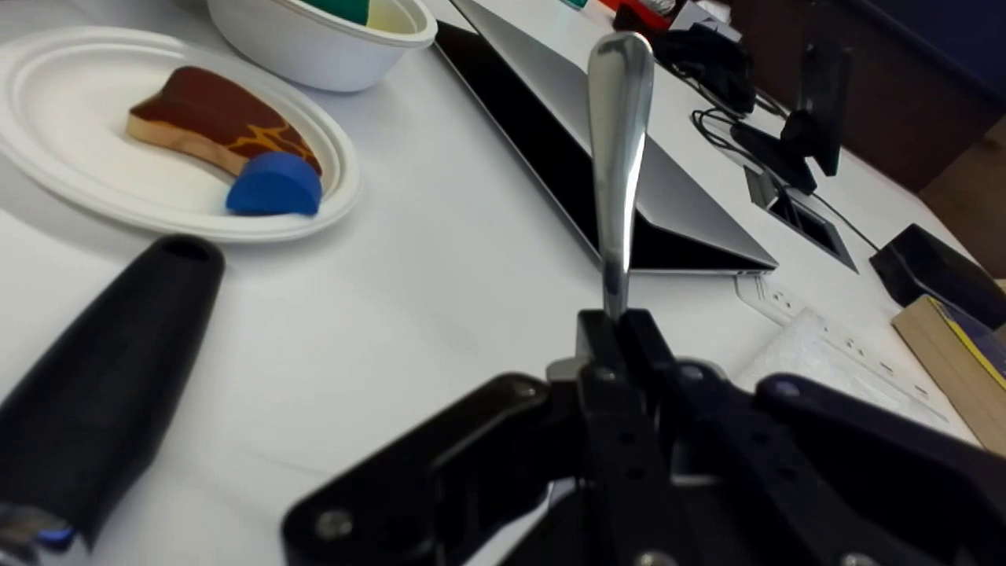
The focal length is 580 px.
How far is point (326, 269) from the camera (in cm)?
25.5
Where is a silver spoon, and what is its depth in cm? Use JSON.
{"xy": [618, 134], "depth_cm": 17.0}
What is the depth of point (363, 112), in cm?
38.0
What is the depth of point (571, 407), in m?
0.124
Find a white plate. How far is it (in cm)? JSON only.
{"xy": [70, 119], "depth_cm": 24.0}
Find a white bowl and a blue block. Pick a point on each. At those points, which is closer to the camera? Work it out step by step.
White bowl: pixel (322, 52), depth: about 33.4 cm
Blue block: pixel (275, 185), depth: about 23.9 cm
Compare the depths: 23.9 < 33.4
Answer: blue block
